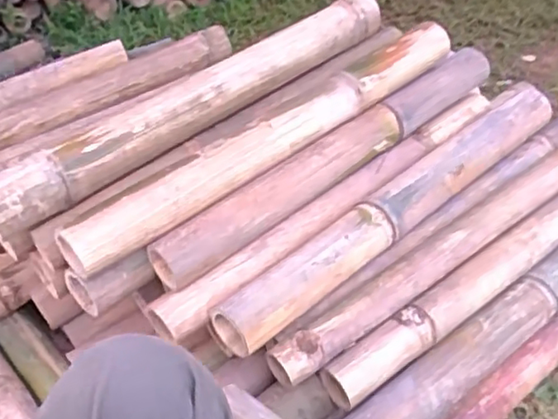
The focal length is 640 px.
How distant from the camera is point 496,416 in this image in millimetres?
767

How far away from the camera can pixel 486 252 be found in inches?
32.40

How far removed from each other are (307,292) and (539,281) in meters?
0.320

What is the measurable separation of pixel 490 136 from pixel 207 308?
1.524 ft

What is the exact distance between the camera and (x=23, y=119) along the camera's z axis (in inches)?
45.68

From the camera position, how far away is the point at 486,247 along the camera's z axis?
2.707 ft

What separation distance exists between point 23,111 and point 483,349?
0.883 m

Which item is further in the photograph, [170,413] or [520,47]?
[520,47]

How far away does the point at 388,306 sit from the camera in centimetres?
75.4

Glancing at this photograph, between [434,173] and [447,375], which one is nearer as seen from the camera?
[447,375]

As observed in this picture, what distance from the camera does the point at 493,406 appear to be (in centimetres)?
76.9

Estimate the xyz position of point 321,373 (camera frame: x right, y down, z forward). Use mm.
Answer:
(48, 187, 727)

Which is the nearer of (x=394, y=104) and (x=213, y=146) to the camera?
(x=213, y=146)

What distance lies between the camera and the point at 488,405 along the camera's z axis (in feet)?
2.518

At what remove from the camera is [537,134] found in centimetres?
96.1

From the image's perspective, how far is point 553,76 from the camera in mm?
1441

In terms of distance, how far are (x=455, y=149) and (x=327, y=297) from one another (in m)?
0.279

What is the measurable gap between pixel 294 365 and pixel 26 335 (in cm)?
43.6

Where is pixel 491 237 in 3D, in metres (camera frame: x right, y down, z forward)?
(0.277, 0.037, 0.830)

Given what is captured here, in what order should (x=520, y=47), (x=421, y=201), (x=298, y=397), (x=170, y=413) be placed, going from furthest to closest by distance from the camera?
(x=520, y=47) > (x=421, y=201) > (x=298, y=397) > (x=170, y=413)

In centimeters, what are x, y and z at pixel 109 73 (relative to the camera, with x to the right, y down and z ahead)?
(-32.1, -25.7, 122.8)

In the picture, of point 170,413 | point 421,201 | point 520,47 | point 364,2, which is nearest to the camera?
point 170,413

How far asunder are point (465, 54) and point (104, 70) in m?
0.670
